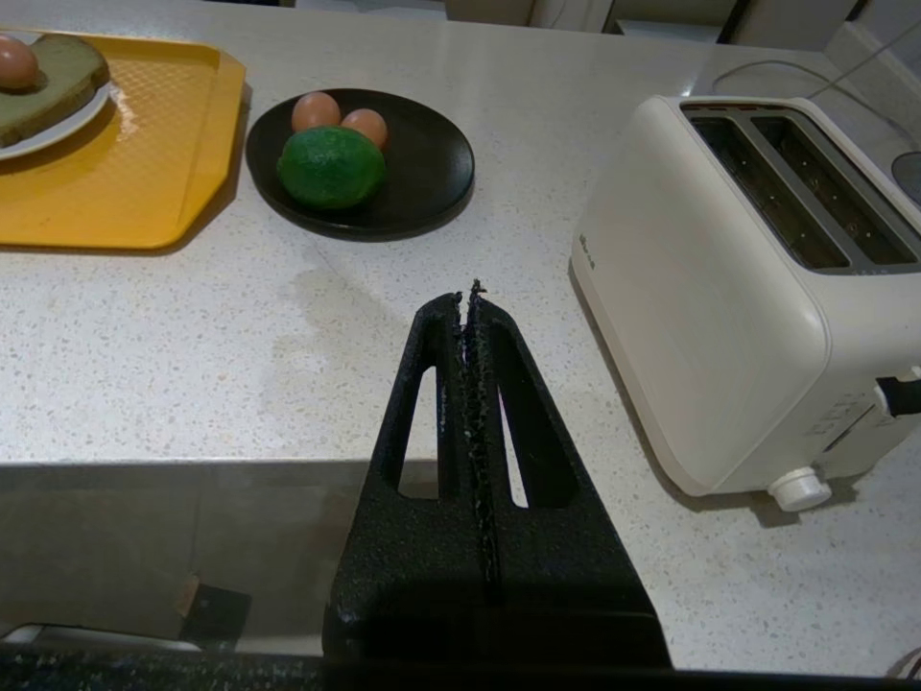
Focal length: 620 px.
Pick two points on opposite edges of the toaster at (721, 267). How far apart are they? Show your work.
True span ≈ 24.2 cm
Endpoints: (612, 153), (893, 448)
Span in the image = √((893 − 612)² + (448 − 153)²) = 407 px
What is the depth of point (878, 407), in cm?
28.5
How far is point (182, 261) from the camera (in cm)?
47.0
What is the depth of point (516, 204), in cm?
55.3
